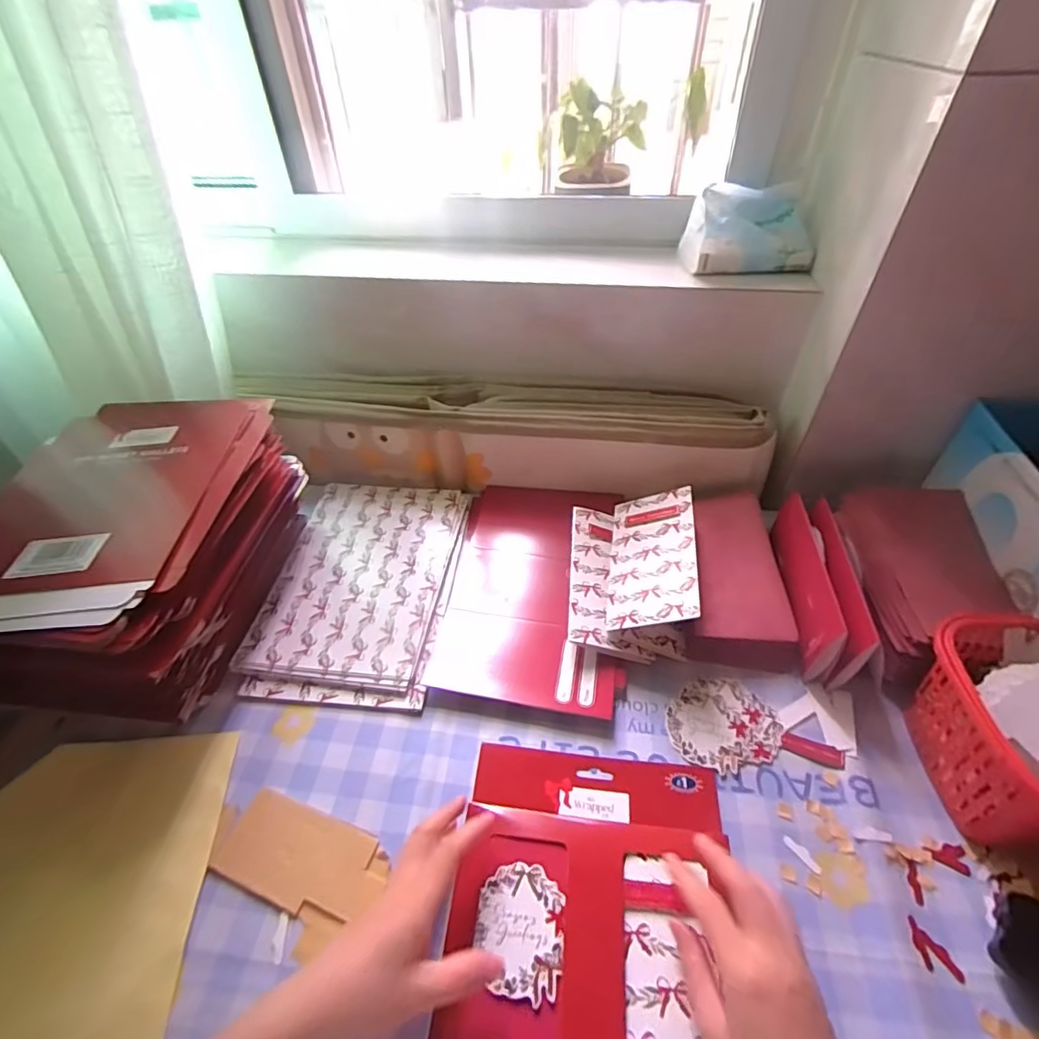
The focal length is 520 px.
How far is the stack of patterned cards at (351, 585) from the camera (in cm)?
56.9
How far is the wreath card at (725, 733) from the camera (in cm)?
45.9
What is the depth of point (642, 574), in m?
0.501
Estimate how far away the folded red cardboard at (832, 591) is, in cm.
50.5
